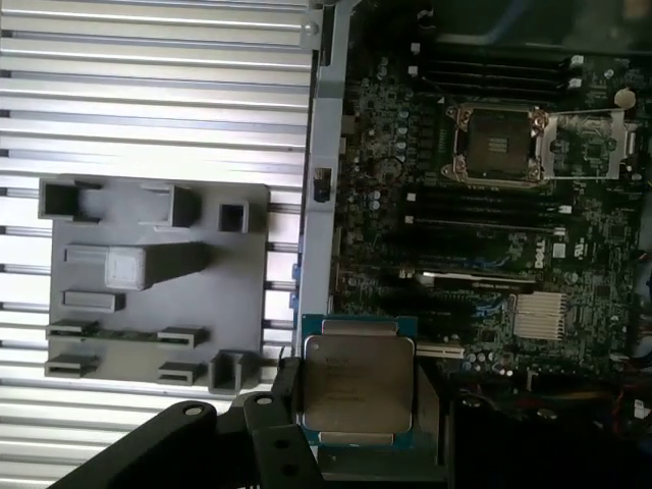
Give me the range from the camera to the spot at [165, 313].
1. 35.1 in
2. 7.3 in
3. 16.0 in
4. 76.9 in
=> 3
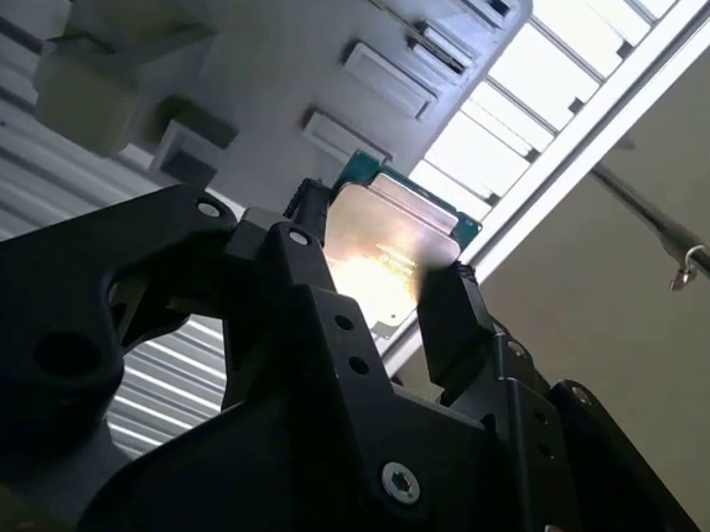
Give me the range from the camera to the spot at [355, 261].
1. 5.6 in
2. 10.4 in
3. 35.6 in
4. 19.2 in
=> 1
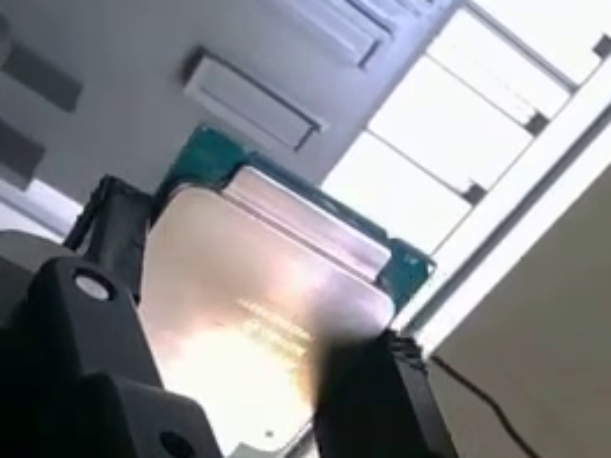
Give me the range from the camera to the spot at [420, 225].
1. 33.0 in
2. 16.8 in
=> 2
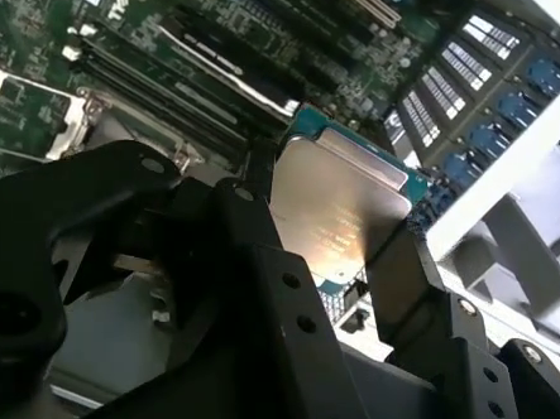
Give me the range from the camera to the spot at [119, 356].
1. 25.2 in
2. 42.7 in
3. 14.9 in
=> 3
